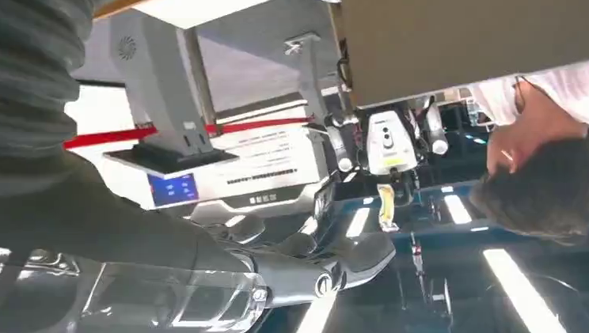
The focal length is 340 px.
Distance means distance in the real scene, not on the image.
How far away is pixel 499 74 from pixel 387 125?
1.775 meters

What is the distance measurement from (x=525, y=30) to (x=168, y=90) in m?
1.299

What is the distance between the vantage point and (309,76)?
3431mm

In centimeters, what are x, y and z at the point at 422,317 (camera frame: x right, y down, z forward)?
(78.1, 92.3, 206.6)

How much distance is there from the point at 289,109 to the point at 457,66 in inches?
269.82

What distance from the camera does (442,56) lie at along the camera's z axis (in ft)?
0.889

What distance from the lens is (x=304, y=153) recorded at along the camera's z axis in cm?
752.8

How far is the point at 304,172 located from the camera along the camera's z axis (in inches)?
299.73

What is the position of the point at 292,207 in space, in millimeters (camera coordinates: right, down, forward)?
(-36, 916, 7687)

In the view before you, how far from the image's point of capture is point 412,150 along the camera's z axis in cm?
198.6

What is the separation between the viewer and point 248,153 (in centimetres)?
778.3

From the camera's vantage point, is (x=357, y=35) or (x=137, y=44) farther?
(x=137, y=44)

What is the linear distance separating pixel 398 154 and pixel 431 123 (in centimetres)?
26.3

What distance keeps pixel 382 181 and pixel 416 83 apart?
1.898 meters

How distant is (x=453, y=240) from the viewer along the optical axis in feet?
13.786

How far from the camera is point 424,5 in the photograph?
28.2 centimetres

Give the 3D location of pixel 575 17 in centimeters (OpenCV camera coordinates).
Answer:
(20.6, -10.9, 23.9)

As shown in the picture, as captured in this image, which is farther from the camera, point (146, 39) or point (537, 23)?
point (146, 39)

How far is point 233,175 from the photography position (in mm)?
7976

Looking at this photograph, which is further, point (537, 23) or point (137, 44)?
point (137, 44)

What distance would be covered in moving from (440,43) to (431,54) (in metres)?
0.012
